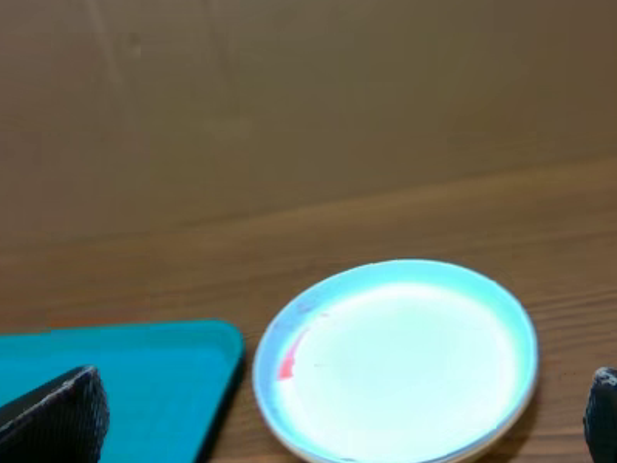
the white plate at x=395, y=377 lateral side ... right
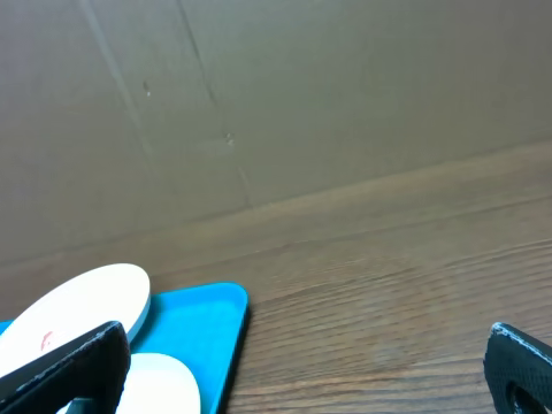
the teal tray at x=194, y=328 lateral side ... left
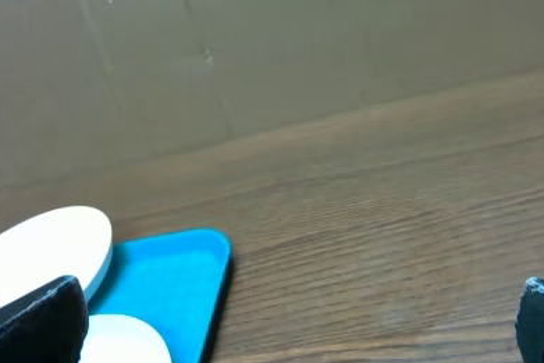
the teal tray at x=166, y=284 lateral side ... left
